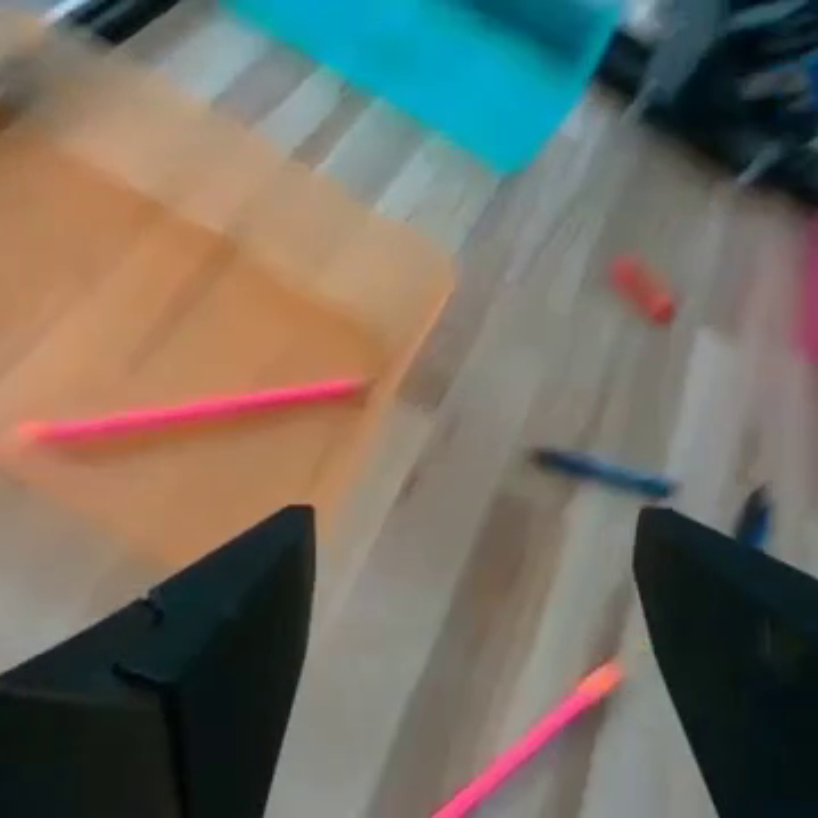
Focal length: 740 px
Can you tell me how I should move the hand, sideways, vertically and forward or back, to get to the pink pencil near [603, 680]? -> right: 0.073m / down: 0.178m / forward: 0.184m
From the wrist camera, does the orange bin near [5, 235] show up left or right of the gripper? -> left
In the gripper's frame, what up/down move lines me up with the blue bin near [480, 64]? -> up: 0.107m
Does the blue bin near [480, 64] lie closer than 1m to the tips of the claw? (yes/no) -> yes
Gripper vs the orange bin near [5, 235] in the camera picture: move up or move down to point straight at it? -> up
